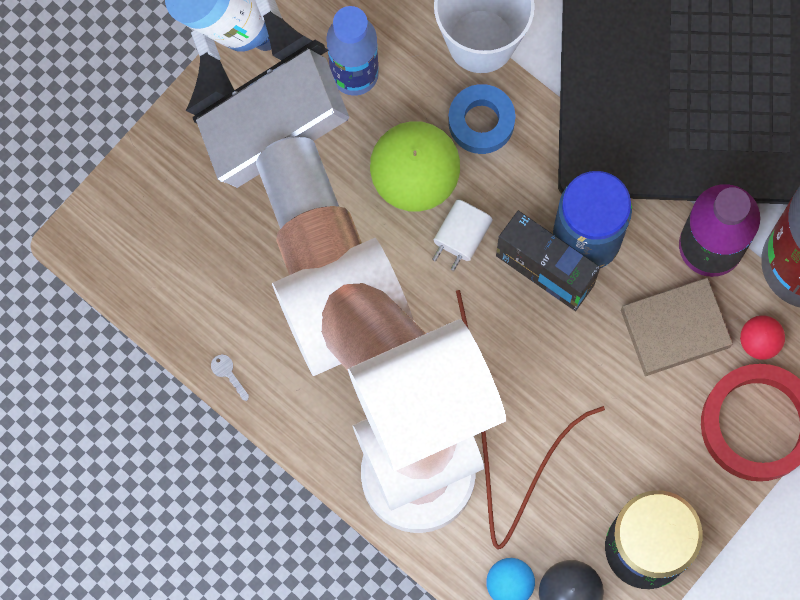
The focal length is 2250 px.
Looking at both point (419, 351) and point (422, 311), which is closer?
point (419, 351)

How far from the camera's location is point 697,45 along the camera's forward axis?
208.3 centimetres

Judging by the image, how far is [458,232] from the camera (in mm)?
2037

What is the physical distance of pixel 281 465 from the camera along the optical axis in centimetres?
201.3

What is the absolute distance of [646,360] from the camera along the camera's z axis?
6.595 ft

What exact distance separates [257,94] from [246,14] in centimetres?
6.7

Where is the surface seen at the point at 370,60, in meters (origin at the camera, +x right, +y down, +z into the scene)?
(-0.026, -0.215, 2.012)

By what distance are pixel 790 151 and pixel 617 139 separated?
0.16 metres

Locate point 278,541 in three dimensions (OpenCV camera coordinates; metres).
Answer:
(-0.144, 0.285, 2.654)

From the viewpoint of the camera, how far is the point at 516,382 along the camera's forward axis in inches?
79.84

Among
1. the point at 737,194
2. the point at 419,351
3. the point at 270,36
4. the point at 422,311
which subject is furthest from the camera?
the point at 422,311

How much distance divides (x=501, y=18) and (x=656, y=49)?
5.80 inches

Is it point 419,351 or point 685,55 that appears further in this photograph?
point 685,55

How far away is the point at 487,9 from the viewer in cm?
209.8

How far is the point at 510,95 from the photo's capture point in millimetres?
2087

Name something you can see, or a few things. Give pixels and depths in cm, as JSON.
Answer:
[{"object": "can", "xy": [653, 539], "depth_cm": 188.6}, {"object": "box", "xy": [547, 260], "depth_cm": 197.4}]

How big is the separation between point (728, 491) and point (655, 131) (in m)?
0.34

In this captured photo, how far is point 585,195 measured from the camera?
1.94 meters
